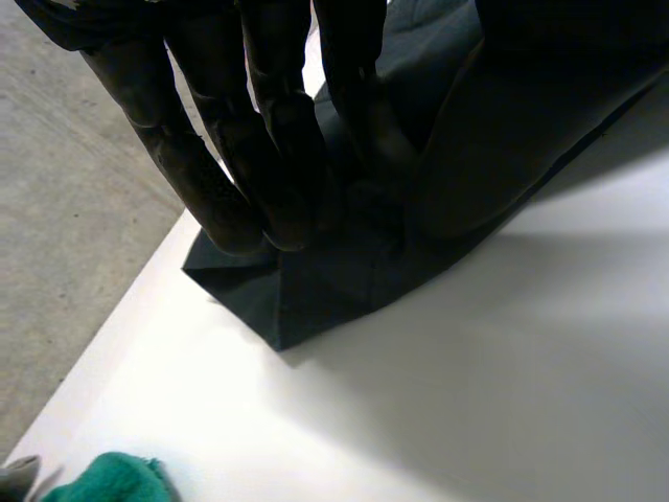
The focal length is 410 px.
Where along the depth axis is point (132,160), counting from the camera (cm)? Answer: The depth is 47.3cm.
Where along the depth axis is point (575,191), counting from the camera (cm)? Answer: The depth is 13.8cm.
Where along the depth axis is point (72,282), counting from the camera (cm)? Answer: The depth is 43.2cm.
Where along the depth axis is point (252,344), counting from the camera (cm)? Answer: The depth is 20.1cm.
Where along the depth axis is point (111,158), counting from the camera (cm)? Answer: The depth is 46.0cm.
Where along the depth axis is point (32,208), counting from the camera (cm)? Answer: The depth is 41.3cm.
